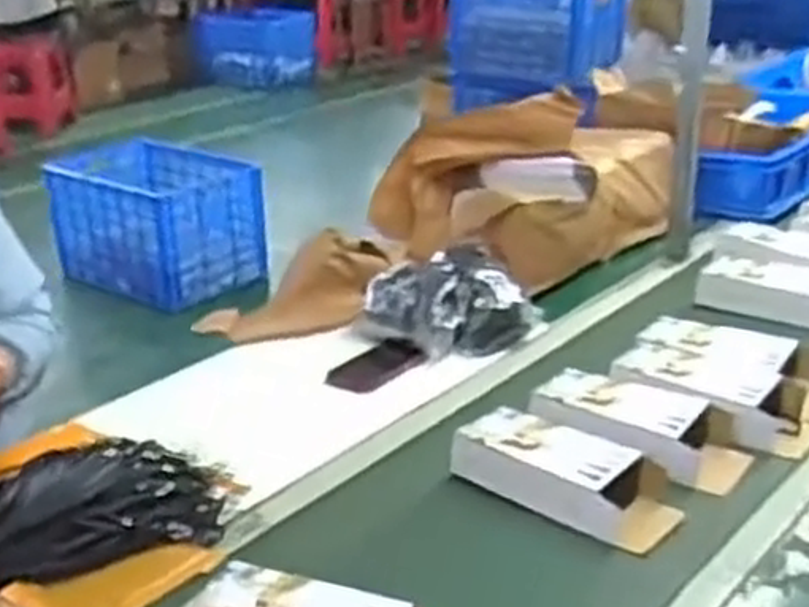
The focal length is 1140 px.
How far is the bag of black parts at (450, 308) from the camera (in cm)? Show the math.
Endpoints: (368, 331), (519, 284)
Physical size: about 23.2 cm
Size in the image = sqrt((519 - 368)^2 + (331 - 284)^2) = 158 px
Depth = focal length * physical size / size in the image = 1140 * 23.2 / 158 = 167.4 cm
